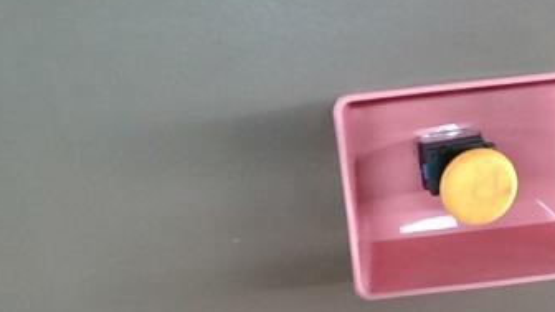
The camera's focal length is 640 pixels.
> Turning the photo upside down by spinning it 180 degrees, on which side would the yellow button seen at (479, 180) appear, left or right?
Left.
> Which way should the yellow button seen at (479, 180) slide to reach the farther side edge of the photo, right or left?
Left.
